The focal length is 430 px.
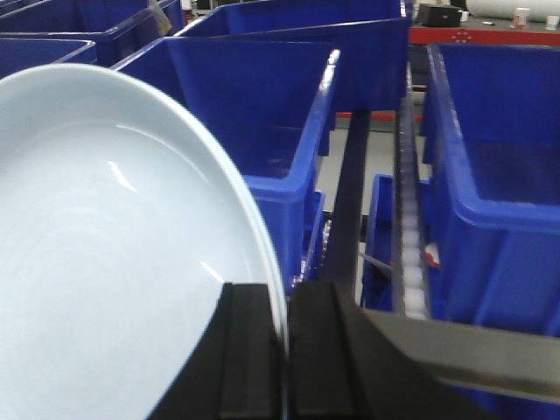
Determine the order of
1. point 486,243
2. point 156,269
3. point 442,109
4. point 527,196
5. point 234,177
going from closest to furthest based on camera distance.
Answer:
point 234,177 → point 156,269 → point 486,243 → point 442,109 → point 527,196

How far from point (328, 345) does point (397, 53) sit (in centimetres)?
76.7

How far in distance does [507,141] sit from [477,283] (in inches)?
18.33

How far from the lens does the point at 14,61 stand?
0.903 metres

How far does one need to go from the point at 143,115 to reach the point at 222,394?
102mm

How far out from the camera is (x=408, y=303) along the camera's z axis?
49.1 centimetres

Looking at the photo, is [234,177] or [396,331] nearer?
[234,177]

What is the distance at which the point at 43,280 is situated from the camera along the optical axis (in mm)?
177

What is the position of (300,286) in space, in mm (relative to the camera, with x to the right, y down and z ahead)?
(6, 24, 112)

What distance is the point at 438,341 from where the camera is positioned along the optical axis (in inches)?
17.79

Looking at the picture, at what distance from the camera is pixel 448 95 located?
0.575 meters

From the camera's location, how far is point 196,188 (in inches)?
6.05

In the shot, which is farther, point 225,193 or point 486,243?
point 486,243

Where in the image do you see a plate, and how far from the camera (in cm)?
(105, 262), 16.8 cm

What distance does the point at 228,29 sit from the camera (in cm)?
115.1

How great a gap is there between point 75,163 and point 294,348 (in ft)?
0.405

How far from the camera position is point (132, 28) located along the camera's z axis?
3.246 feet

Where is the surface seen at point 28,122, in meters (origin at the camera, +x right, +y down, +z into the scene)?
(-0.094, -0.028, 0.164)
